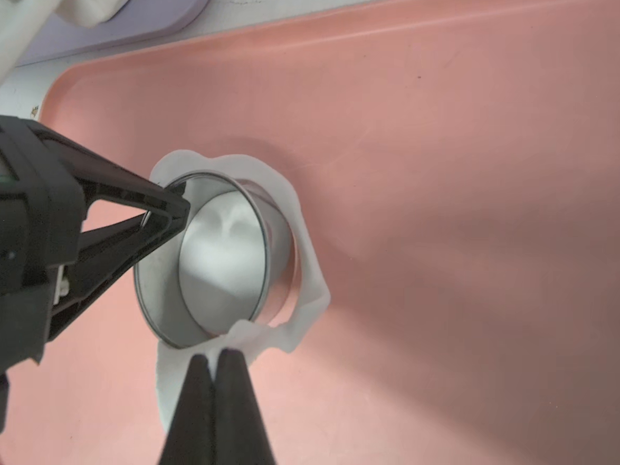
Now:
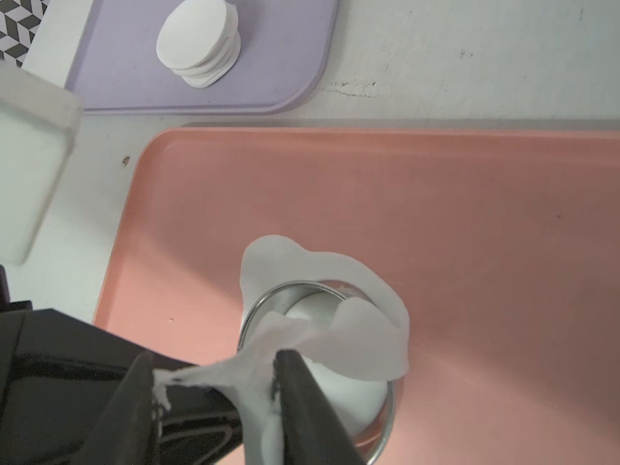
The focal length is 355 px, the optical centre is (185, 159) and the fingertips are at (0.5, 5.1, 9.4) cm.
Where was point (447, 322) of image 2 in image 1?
[331, 196]
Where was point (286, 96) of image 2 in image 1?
[181, 10]
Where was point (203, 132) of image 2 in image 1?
[106, 62]
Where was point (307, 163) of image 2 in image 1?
[205, 73]
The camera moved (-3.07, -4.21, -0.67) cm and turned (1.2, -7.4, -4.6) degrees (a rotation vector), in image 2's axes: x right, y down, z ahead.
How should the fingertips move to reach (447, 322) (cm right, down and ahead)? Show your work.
Same point in image 1: (331, 196)
Lens distortion: small, but non-square pixels can throw off triangulation
Depth: about 15.3 cm
Right of the camera: about 11.3 cm
Down from the camera: about 6.6 cm
From the fingertips = (right, down, depth) - fingertips = (11.3, 6.6, 15.3) - (0.5, 5.1, 9.4) = (10.8, 1.5, 5.9) cm
Would the fingertips close on that exact spot? no
